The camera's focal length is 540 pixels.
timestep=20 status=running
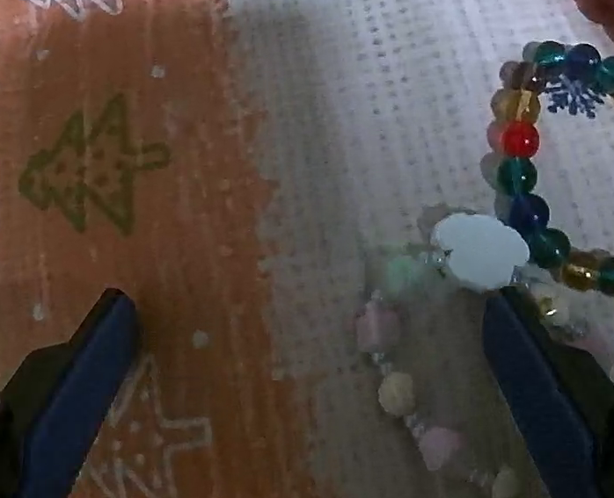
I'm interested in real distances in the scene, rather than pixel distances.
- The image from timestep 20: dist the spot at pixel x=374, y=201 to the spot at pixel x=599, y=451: 7.5 centimetres
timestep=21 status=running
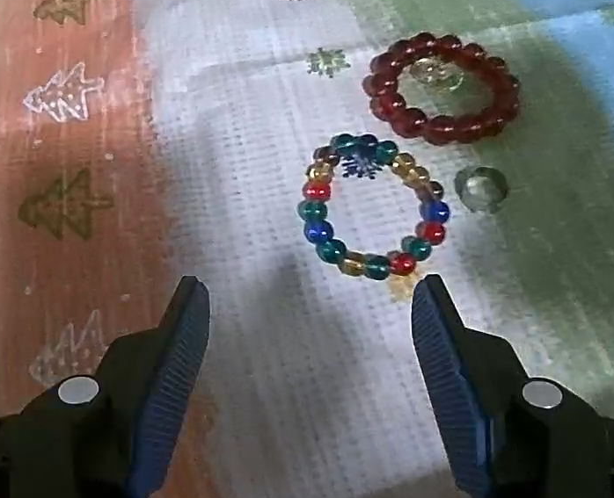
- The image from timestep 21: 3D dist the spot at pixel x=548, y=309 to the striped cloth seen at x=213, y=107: 17.3 centimetres
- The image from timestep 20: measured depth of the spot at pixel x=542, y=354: 9.0 centimetres
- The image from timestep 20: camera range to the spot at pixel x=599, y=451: 6.9 centimetres
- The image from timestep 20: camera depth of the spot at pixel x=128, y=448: 11.3 centimetres
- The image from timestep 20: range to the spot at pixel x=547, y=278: 11.7 centimetres
